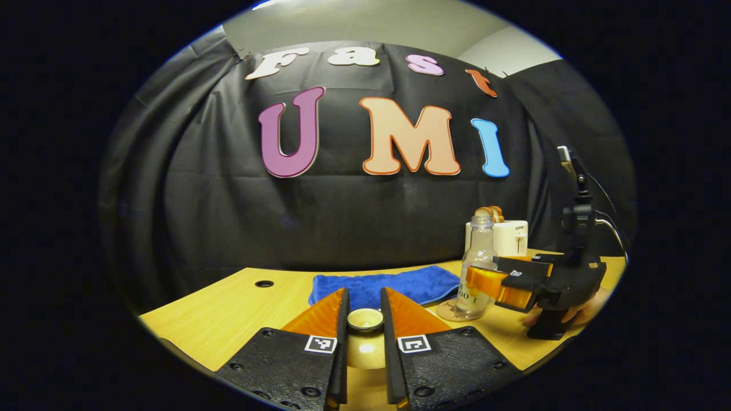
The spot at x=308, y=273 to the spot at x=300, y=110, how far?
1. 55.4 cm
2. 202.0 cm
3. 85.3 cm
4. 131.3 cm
1

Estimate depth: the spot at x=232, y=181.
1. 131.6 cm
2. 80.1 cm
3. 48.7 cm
3

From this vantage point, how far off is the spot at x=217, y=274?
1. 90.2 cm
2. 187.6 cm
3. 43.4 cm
3

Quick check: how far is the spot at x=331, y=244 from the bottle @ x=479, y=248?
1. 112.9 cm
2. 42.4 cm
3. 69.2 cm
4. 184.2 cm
2

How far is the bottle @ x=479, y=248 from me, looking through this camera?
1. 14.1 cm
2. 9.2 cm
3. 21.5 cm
3

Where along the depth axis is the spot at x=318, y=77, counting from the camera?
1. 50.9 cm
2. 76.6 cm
1

